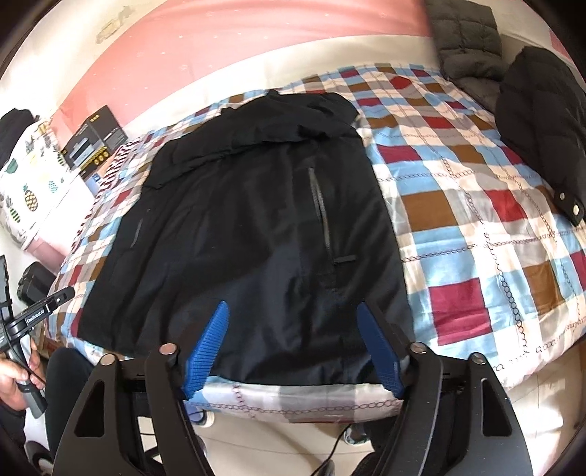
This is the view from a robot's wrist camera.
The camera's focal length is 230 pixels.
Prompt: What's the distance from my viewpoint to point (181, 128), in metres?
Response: 0.716 metres.

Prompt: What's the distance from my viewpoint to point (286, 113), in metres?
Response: 0.361 metres.

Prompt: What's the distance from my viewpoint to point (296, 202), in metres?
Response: 0.274 metres.

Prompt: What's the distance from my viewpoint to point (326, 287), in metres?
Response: 0.202 metres.

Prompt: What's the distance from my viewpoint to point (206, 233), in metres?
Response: 0.252 metres.

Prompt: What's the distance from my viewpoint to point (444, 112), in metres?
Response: 0.413 metres.

